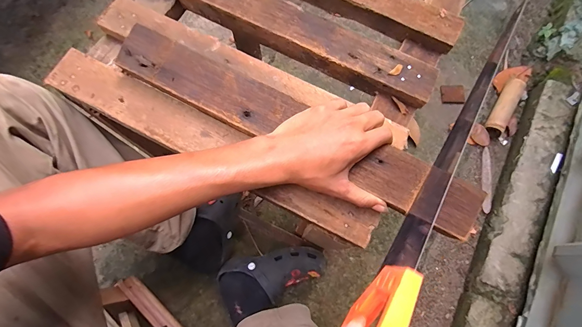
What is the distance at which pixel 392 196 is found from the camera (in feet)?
1.092

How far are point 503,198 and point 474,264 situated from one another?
0.608 feet

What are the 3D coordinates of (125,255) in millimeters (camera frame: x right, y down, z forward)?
(-422, 234, 766)

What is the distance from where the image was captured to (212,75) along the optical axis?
36.3 cm

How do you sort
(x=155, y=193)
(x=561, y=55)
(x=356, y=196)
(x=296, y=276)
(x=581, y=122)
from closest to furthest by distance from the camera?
(x=155, y=193), (x=356, y=196), (x=296, y=276), (x=581, y=122), (x=561, y=55)

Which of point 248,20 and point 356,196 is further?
point 248,20

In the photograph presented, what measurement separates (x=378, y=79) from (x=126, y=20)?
365 millimetres

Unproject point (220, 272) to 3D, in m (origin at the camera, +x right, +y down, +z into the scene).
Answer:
(-0.161, 0.249, 0.688)

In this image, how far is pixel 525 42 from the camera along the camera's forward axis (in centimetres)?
97.7

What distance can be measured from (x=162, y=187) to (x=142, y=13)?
0.300 metres

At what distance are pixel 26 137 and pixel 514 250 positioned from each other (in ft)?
3.051

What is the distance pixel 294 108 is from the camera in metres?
0.351

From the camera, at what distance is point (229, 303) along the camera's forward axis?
64.9cm

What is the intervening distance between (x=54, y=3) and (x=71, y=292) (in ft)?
3.421

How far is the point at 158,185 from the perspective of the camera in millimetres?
285

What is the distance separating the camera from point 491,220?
2.504 ft

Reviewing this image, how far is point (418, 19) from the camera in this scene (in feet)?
1.452

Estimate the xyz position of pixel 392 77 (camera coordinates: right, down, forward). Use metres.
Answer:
(0.139, -0.117, 0.413)

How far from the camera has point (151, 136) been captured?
37.9cm

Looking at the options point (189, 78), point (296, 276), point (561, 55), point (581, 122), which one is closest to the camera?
point (189, 78)

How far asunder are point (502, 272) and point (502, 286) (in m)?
0.032

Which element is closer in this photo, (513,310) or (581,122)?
(513,310)

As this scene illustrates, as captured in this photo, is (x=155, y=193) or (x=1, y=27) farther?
(x=1, y=27)
